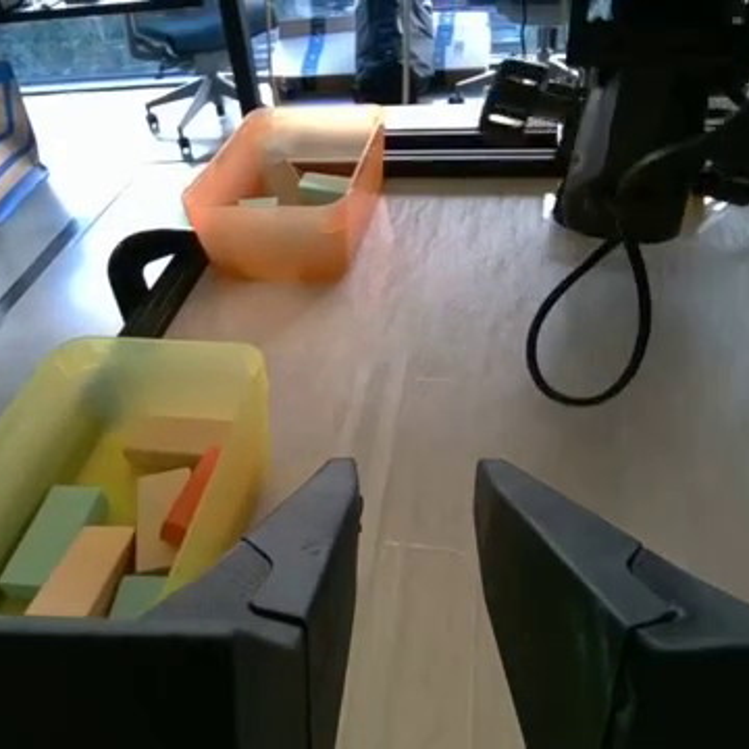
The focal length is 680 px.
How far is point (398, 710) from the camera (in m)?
0.277
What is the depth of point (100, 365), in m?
0.388
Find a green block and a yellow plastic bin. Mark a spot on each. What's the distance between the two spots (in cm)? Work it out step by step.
Green block: pixel (71, 508), depth ~ 35.4 cm
Yellow plastic bin: pixel (109, 381), depth ~ 39.5 cm
Offset in the image plane ~ 6.7 cm
Depth offset = 39.5 - 35.4 = 4.1 cm
Distance = sqrt(offset in the image plane**2 + depth offset**2) = sqrt(6.7**2 + 4.1**2) = 7.9 cm
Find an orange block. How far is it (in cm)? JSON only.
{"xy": [75, 593], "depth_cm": 30.2}
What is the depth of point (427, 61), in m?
2.904
